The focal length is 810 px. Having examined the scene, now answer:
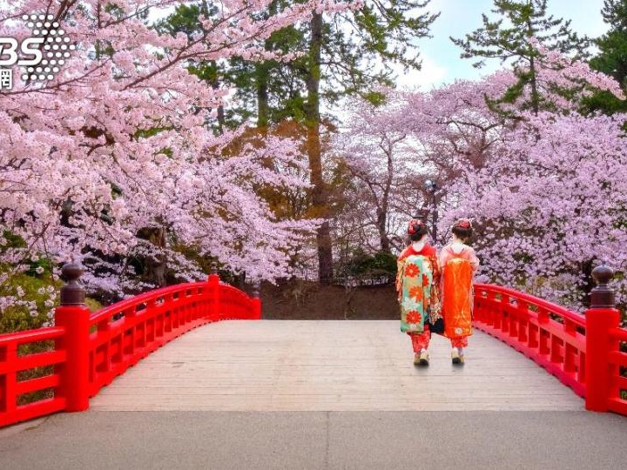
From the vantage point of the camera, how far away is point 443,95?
98.6ft

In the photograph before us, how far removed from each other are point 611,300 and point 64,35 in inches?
216

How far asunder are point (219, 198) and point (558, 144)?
324 inches

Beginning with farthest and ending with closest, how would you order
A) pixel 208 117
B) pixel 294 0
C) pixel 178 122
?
pixel 208 117, pixel 294 0, pixel 178 122

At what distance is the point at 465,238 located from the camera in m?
9.14

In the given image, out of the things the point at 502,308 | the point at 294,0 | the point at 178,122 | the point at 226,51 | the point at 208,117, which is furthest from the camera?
the point at 208,117

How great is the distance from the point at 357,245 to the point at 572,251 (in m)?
13.3

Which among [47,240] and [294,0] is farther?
[294,0]

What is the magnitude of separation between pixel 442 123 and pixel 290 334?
61.4ft

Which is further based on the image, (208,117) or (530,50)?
(208,117)

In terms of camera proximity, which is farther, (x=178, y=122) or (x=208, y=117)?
(x=208, y=117)

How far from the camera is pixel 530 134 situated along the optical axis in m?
22.8

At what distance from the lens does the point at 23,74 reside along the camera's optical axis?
723cm

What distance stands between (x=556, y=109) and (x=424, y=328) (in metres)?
16.5

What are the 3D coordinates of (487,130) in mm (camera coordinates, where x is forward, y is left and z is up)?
(28620, -6176, 3730)

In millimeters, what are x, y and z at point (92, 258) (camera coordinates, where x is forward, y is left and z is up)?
(18979, 5153, -559)

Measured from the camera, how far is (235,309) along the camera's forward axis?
19462 millimetres

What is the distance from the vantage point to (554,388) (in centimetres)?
797

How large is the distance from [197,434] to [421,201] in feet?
80.9

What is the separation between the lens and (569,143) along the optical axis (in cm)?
1882

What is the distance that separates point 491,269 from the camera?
2101 centimetres

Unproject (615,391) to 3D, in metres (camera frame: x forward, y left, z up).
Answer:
(6.87, -2.58, -1.34)

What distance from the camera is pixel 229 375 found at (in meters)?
8.60
